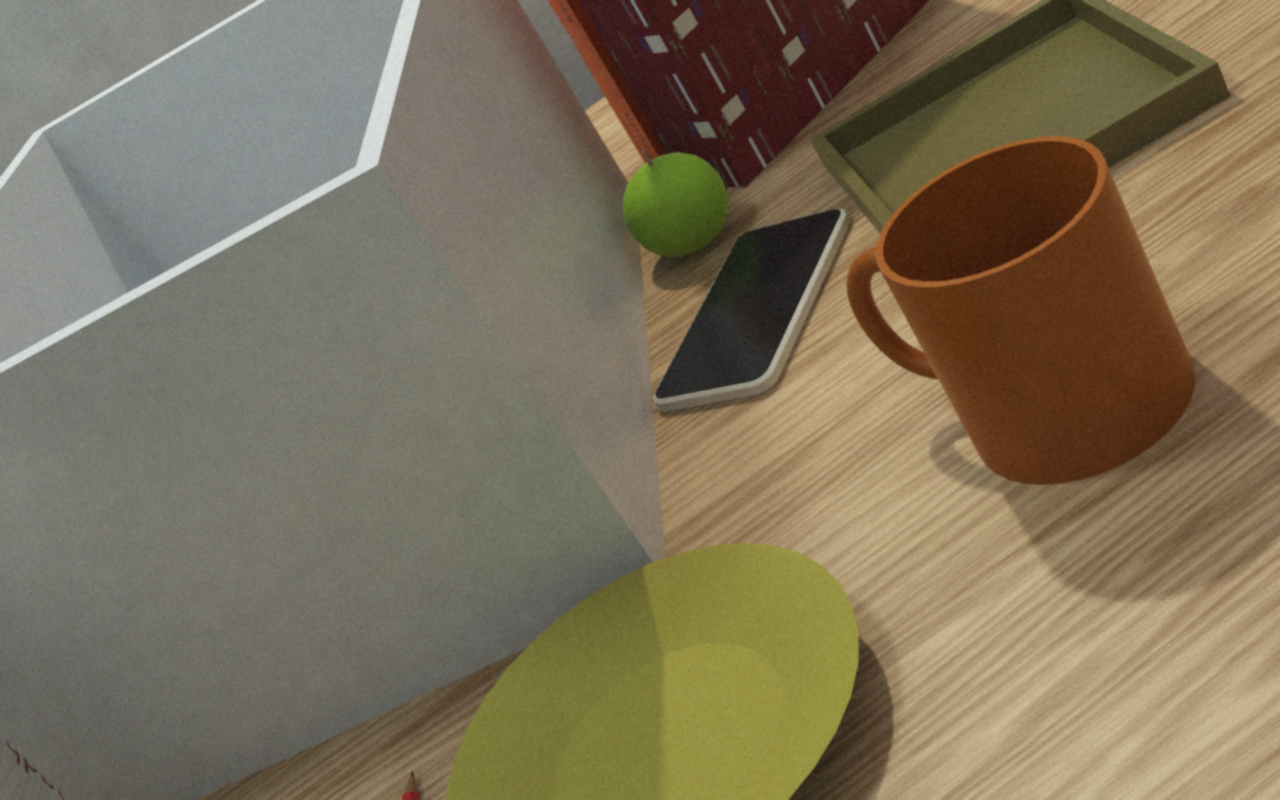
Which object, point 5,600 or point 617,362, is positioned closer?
point 5,600

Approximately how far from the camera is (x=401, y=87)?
0.659 meters

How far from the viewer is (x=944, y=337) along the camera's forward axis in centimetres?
58.9

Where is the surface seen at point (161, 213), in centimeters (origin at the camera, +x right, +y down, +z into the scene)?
(-29.9, -11.6, 101.5)

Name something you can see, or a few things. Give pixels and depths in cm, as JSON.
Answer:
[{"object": "mug", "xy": [1035, 325], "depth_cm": 57.0}, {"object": "tray", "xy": [1022, 96], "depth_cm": 86.2}]

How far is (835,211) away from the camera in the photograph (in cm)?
85.6

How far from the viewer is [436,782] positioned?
0.664 meters

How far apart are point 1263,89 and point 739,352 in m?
0.272

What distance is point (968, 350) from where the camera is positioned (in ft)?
1.921

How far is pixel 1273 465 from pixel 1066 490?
7.5 centimetres

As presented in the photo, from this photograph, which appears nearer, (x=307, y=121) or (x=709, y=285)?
(x=709, y=285)

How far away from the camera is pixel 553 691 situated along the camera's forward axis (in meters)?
0.651

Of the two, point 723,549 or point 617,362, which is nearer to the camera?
point 723,549

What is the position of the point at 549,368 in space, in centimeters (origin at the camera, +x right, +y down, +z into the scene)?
(-3.7, -1.3, 67.2)

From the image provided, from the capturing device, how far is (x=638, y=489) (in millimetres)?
715

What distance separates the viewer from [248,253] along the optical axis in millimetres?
603

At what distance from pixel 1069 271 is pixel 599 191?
1.356 ft

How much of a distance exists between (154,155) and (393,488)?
0.431 m
